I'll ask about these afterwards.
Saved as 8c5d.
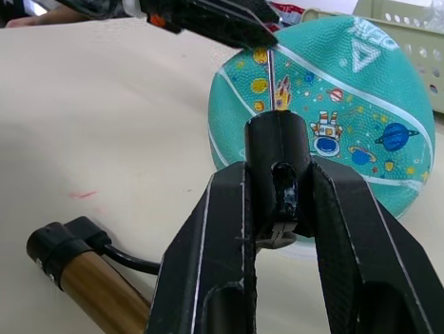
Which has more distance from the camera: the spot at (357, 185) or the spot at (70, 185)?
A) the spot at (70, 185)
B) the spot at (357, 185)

A)

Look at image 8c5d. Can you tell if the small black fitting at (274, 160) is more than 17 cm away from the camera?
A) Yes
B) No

B)

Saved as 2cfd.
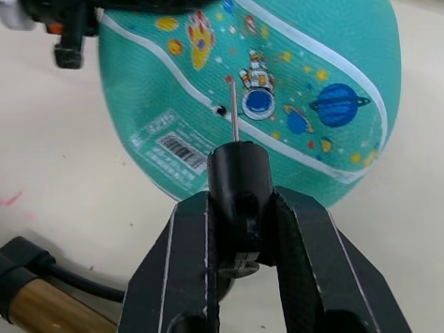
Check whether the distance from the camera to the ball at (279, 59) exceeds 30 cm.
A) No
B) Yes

A)

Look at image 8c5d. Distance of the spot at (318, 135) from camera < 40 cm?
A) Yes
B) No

A)

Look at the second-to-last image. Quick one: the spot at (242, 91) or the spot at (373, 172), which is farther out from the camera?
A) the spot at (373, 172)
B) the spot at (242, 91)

B)

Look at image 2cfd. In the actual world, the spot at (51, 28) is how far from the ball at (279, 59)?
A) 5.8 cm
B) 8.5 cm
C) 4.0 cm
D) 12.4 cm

D)

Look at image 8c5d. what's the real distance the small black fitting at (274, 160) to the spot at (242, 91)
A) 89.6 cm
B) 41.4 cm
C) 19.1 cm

C)

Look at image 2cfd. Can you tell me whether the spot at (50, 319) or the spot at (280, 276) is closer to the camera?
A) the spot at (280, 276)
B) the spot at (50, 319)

A)

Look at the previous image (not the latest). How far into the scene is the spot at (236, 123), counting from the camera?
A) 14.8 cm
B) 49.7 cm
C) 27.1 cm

C)

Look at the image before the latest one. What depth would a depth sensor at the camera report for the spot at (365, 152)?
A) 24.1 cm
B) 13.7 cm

A)

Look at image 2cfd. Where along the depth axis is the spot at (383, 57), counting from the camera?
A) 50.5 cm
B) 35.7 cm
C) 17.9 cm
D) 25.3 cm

C)

